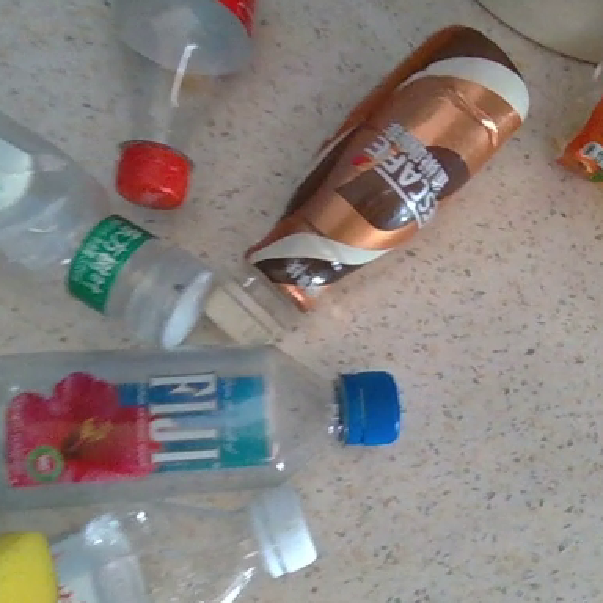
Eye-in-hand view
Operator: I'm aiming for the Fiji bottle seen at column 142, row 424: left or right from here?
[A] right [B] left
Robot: [B] left
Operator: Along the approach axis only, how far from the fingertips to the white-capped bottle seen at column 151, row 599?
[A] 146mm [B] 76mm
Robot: [B] 76mm
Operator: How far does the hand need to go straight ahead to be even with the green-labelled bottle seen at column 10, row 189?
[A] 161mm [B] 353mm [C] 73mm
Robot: [A] 161mm
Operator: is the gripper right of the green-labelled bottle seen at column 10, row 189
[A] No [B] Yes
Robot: [B] Yes
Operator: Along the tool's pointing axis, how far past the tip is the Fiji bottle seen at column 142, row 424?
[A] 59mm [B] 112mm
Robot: [B] 112mm
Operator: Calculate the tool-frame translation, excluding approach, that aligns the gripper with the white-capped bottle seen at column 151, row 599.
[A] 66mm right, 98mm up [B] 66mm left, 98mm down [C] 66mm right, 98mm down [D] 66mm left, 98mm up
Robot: [B] 66mm left, 98mm down
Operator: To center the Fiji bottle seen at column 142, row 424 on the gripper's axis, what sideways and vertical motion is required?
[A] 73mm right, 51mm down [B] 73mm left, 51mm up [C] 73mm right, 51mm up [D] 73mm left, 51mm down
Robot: [D] 73mm left, 51mm down
